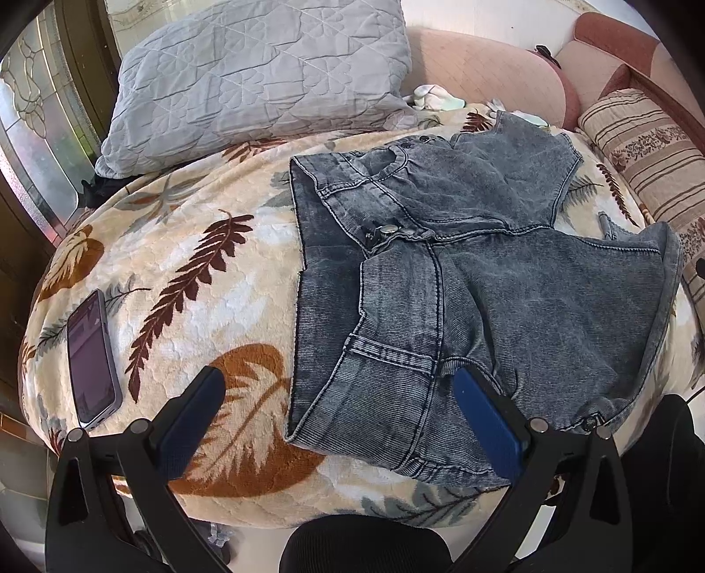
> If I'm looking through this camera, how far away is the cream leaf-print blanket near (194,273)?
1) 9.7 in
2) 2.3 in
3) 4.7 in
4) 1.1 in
1)
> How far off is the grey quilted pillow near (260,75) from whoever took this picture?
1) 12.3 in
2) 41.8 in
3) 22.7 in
1)
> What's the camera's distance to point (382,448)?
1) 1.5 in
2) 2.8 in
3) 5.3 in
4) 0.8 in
3)
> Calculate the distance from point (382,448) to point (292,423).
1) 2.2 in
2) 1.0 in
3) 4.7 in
1)
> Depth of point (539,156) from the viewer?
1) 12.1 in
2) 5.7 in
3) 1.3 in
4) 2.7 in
1)
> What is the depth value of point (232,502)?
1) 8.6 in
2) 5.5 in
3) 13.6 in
2)
